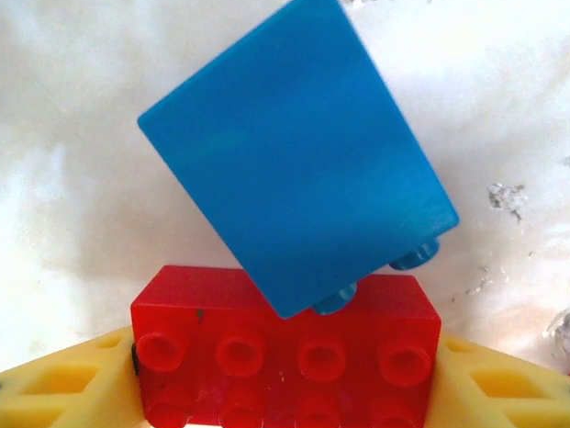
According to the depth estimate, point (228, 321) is 7.5 cm from the camera.
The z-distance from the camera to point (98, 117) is 8.2 cm.
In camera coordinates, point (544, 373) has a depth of 6.9 cm.
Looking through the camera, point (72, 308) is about 9.7 cm away.
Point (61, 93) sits 8.1 cm from the camera.
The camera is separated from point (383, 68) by 7.6 cm.
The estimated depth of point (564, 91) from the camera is 7.5 cm.
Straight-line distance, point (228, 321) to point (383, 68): 6.2 cm.
